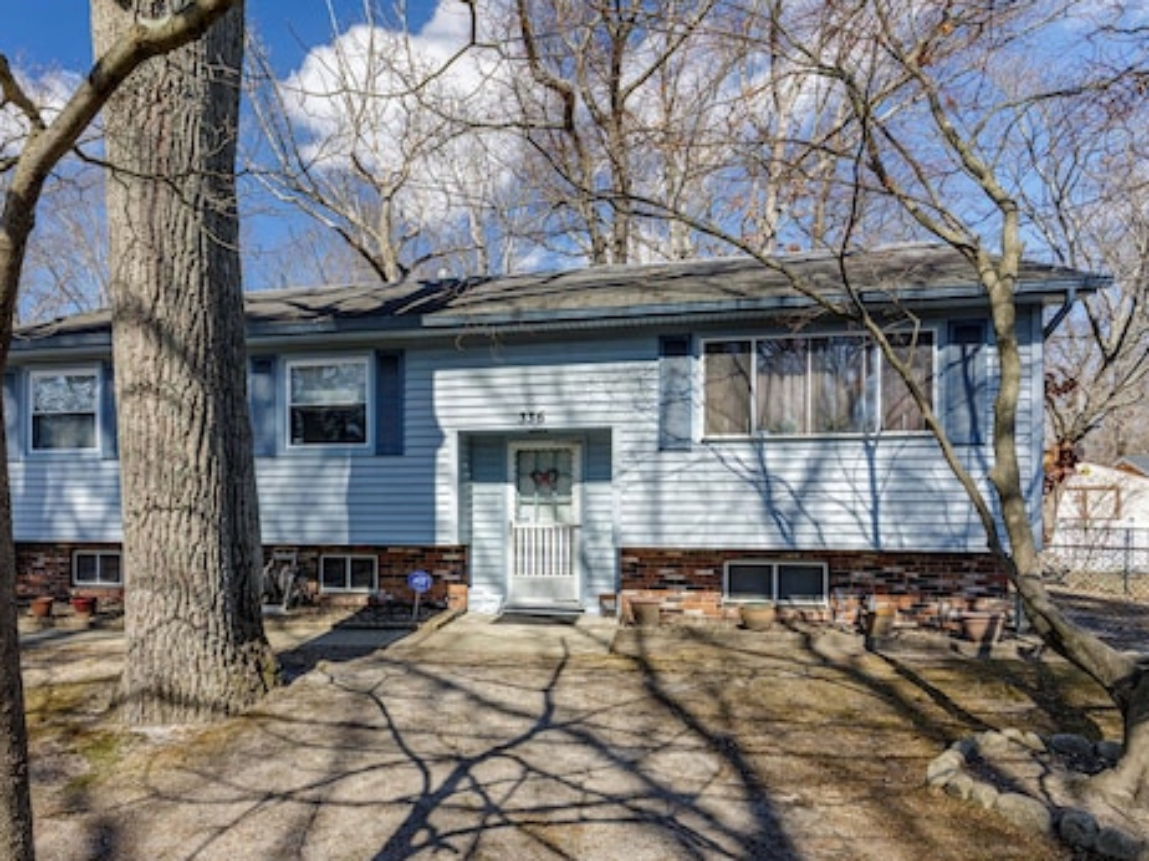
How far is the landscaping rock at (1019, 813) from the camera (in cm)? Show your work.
Endpoints: (994, 804), (1053, 823)
Physical size ≈ 30.3 cm
Size in pixels = √((1053 − 994)² + (823 − 804)²) = 62 px
Focal length ≈ 750 px
Distance from the camera = focal length × physical size ÷ size in pixels = 750 × 30.3 ÷ 62 = 366.5 cm
